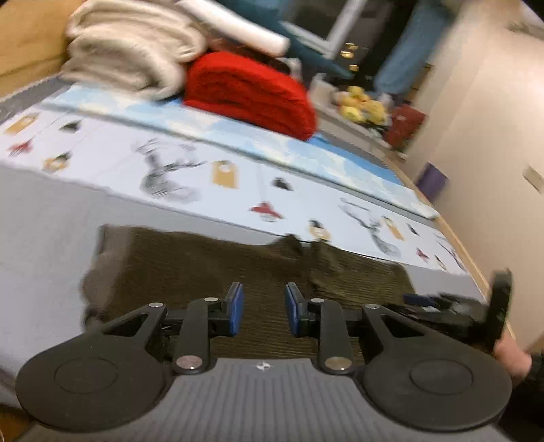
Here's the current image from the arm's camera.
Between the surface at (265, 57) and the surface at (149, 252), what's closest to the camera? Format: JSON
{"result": "surface at (149, 252)"}
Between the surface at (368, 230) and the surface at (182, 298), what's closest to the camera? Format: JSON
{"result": "surface at (182, 298)"}
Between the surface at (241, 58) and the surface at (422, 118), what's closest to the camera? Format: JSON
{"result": "surface at (241, 58)"}
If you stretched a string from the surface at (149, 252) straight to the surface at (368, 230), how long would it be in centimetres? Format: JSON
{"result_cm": 63.7}
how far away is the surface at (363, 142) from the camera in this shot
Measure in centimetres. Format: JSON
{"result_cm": 159.4}
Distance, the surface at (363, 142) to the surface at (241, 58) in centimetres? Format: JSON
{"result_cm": 109.2}
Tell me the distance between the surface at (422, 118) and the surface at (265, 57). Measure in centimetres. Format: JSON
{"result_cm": 124.3}
